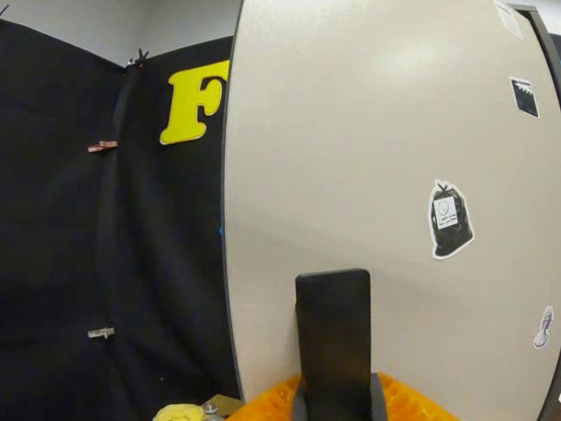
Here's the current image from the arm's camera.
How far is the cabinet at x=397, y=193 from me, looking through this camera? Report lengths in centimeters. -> Approximately 16.2 centimeters.
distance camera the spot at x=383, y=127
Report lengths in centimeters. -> Approximately 16.3 centimeters.
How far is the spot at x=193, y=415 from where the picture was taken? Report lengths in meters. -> The camera is 0.599 meters from the spot at x=193, y=415.
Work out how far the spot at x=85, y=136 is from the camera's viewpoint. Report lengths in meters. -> It's 0.968 meters away.
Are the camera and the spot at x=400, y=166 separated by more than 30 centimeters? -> No
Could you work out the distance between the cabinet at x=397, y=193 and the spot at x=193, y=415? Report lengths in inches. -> I get 29.3 inches.
